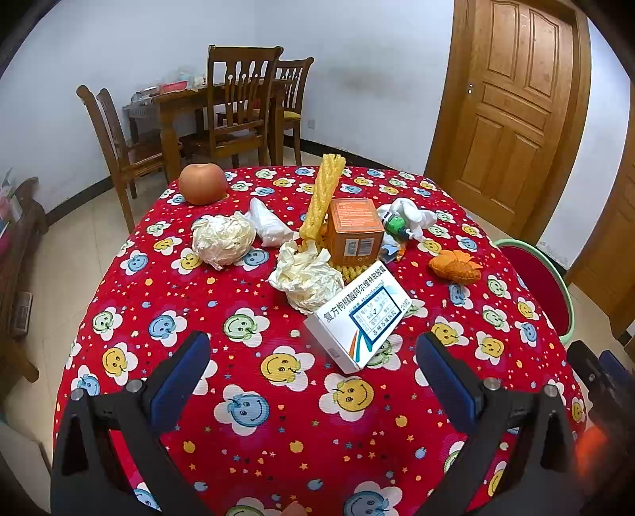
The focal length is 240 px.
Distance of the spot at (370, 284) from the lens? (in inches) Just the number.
7.4

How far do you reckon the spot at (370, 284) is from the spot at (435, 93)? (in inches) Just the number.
66.9

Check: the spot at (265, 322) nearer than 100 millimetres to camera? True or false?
False

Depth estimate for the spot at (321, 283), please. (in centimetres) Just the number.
19.6

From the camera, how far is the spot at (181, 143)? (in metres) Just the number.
1.169

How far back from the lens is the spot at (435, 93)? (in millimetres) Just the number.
1189

